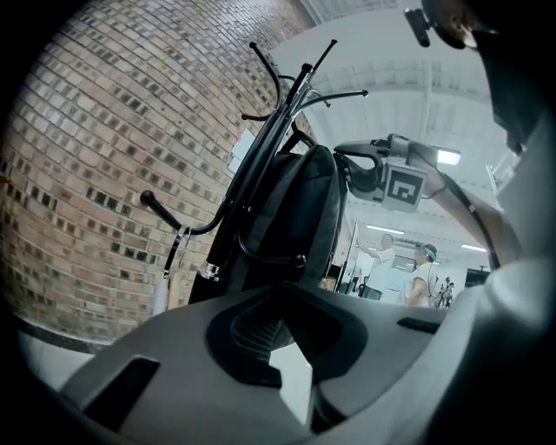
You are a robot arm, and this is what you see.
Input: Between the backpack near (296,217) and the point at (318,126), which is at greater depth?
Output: the point at (318,126)
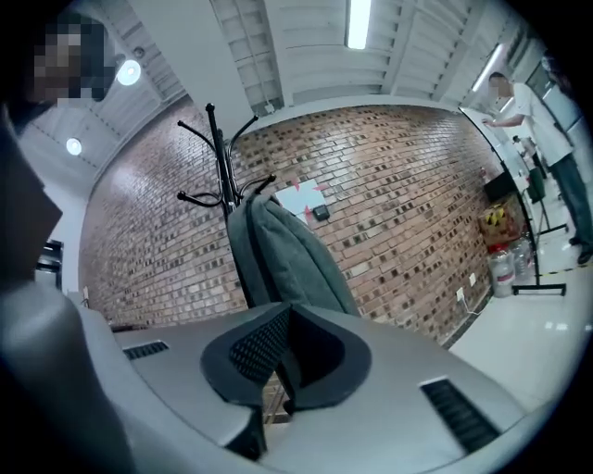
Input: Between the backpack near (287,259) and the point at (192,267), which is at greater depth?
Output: the point at (192,267)
